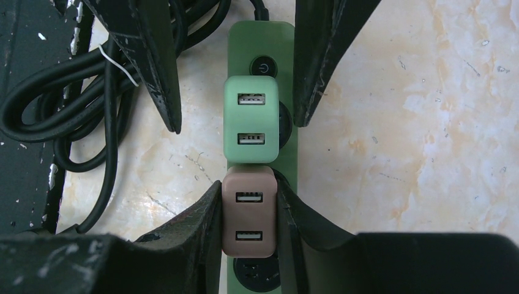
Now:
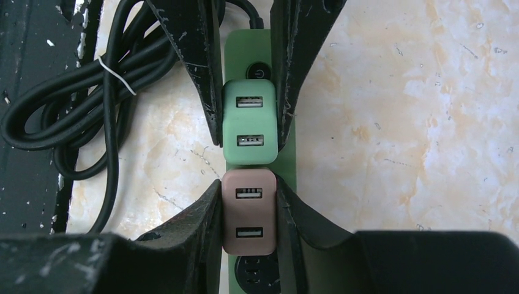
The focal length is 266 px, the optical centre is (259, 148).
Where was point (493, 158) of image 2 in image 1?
[486, 178]
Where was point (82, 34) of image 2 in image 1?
[76, 29]
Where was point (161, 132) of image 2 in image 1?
[156, 136]
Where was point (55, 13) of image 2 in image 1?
[47, 5]
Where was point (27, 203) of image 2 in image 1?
[17, 201]
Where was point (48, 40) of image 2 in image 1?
[39, 34]
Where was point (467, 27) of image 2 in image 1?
[472, 43]
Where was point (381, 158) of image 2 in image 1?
[376, 173]
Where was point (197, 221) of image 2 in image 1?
on the gripper
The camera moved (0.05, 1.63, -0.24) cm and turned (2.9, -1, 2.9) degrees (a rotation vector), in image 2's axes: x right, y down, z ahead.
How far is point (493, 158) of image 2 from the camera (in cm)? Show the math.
Match in image 1: (486, 178)
Lens distortion: small
Without the rotation = (486, 178) rotated by (-2.9, 1, -2.9) degrees = (497, 180)
Disparity in y = 180 - 158 = 22 px
Pixels from centre = 180 - 148 = 32 px
Depth = (focal length × move down - pixels from centre × move ahead) / disparity = (266 × 1.63 - 32 × (-0.24)) / 22 = (433.58 - (-7.68)) / 22 = 441.26 / 22 = 20.1 cm
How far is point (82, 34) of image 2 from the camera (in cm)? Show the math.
Match in image 1: (76, 29)
Lens distortion: small
Without the rotation = (76, 29) rotated by (-2.9, 1, -2.9) degrees = (81, 55)
Disparity in y = 55 - 34 = 21 px
Pixels from centre = 55 - 148 = -93 px
Depth = (focal length × move down - pixels from centre × move ahead) / disparity = (266 × 1.63 - (-93) × (-0.24)) / 21 = (433.58 - 22.32) / 21 = 411.26 / 21 = 19.6 cm
